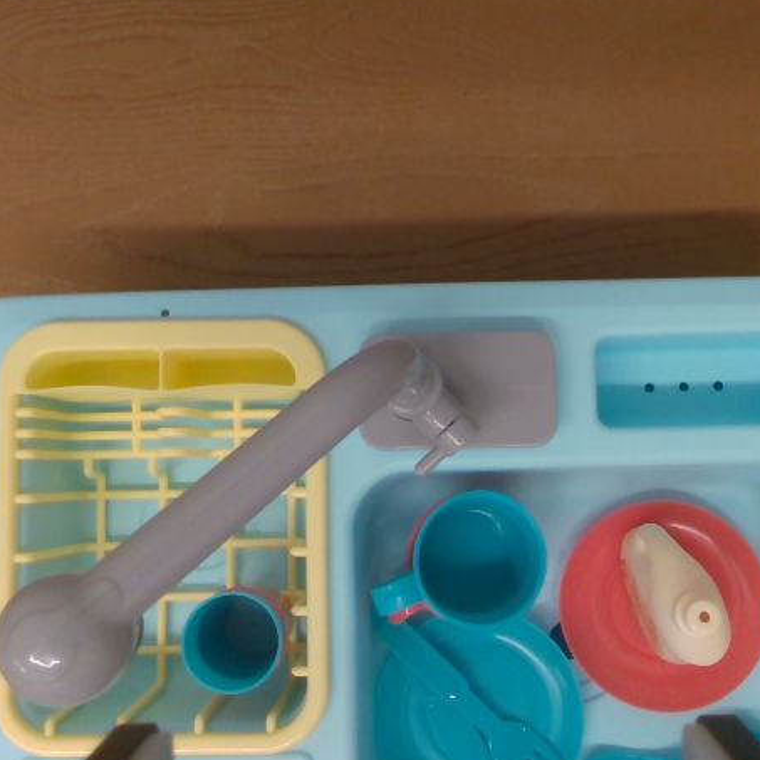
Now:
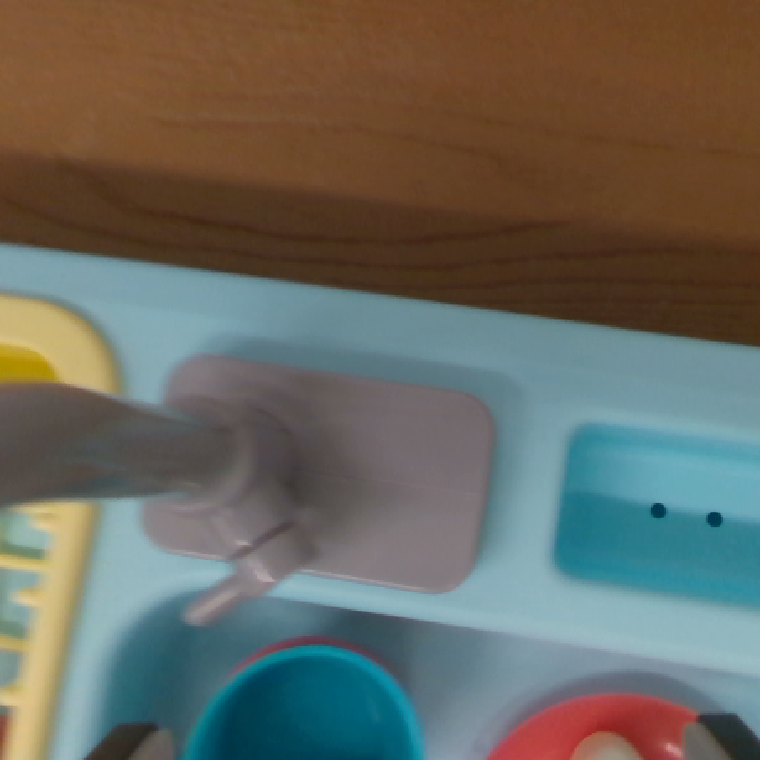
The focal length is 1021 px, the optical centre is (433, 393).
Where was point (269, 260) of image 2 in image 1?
[359, 273]
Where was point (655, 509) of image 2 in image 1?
[647, 387]
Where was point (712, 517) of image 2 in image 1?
[682, 385]
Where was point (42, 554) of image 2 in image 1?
hidden
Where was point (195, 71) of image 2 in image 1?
[284, 153]
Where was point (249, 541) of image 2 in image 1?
[444, 425]
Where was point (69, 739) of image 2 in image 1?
[338, 570]
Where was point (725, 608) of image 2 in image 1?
[700, 428]
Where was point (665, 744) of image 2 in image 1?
[676, 527]
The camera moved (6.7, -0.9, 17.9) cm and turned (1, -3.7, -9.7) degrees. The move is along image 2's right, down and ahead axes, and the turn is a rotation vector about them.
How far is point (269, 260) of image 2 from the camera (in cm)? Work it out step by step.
In image 1: (359, 273)
Lens distortion: small
Corrected for the turn = (359, 273) rotated by (-1, 3.7, 9.7) degrees = (445, 286)
Shift in x = 445 - 269 = 176 px
Pixels from centre = 445 - 433 = 12 px
Depth = (focal length · move right - pixels from centre · move ahead) / shift = (1021 · 6.7 - 12 · 17.9) / 176 = (6840.7 - 214.8) / 176 = 6625.9 / 176 = 37.6 cm
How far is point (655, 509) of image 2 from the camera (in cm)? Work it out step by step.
In image 1: (647, 387)
Lens distortion: small
Corrected for the turn = (647, 387) rotated by (-1, 3.7, 9.7) degrees = (713, 447)
Shift in y = 447 - 509 = -62 px
Pixels from centre = 447 - 393 = 54 px
Depth = (focal length · move down - pixels from centre · move ahead) / shift = (1021 · (-0.9) - 54 · 17.9) / (-62) = (-918.9 - 966.6) / (-62) = -1885.5 / (-62) = 30.4 cm
